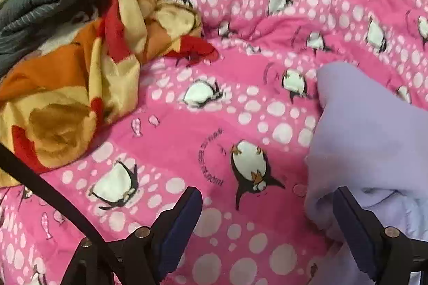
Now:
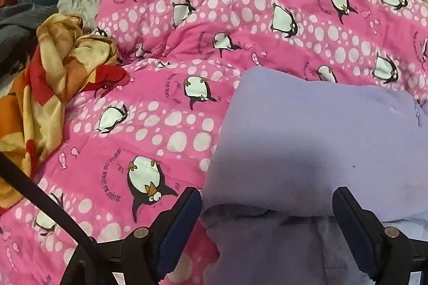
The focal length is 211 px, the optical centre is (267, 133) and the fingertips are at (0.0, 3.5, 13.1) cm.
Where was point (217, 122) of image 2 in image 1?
[316, 120]
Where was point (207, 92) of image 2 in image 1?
[303, 88]
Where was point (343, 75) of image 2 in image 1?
[417, 98]
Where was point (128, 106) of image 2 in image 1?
[220, 85]
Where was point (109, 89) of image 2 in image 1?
[195, 61]
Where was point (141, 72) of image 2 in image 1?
[231, 52]
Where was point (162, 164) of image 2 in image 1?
[268, 154]
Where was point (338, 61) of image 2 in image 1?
[415, 84]
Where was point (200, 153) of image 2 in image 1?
[304, 149]
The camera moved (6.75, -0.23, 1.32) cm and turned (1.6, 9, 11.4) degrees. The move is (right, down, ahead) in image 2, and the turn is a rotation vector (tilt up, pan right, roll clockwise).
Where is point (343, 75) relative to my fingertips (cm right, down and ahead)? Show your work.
Same point in image 1: (417, 98)
Lens distortion: too large to triangulate
Depth by eye ≈ 30.7 cm
Right of the camera ≈ 12.0 cm
Down from the camera ≈ -9.1 cm
Offset = (right, down, depth) - fingertips = (12.0, -9.1, 30.7) - (0.0, 3.5, 13.1) = (12.0, -12.6, 17.6) cm
Between the fingers? no
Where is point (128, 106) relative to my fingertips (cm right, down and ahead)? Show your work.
Same point in image 1: (220, 85)
Lens distortion: too large to triangulate
Depth by eye ≈ 20.9 cm
Right of the camera ≈ -16.3 cm
Down from the camera ≈ -3.2 cm
Offset = (right, down, depth) - fingertips = (-16.3, -3.2, 20.9) - (0.0, 3.5, 13.1) = (-16.3, -6.7, 7.8) cm
Between the fingers? no
